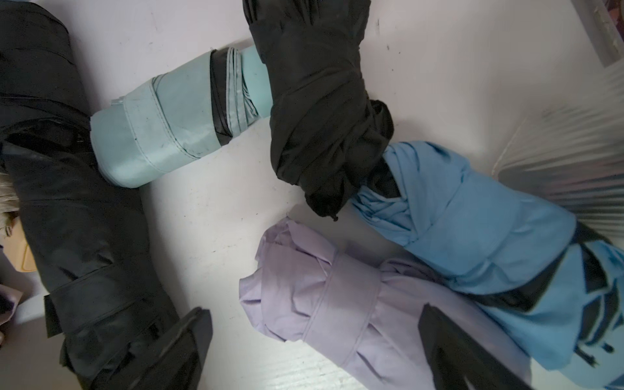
| distance, fingertips to the lilac umbrella @ x=314, y=304 (inches) | 1.2 |
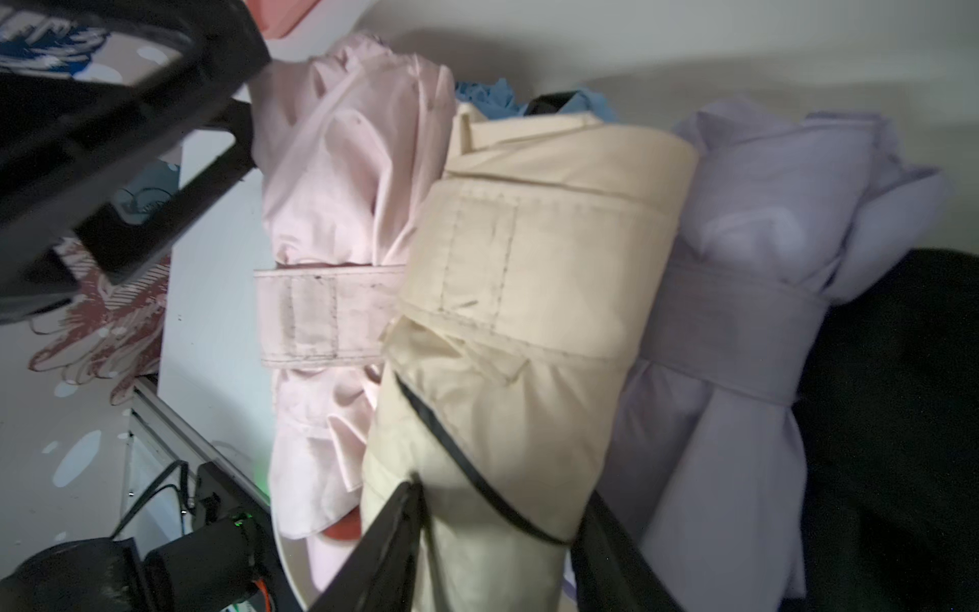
| distance, fingertips to the cream umbrella @ x=530, y=265 (inches) | 2.5 |
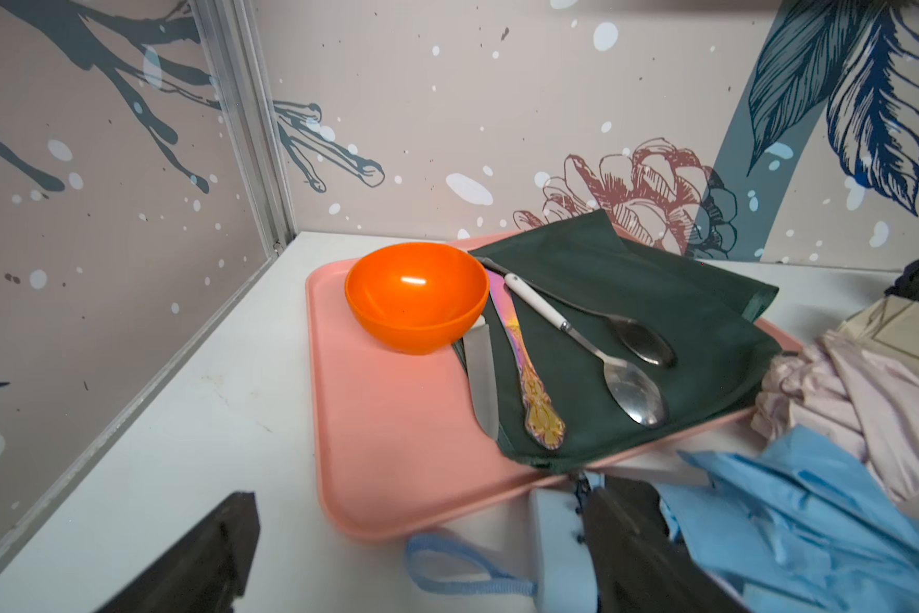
| distance, fingertips to the pale blue umbrella @ x=794, y=530 (inches) | 6.4 |
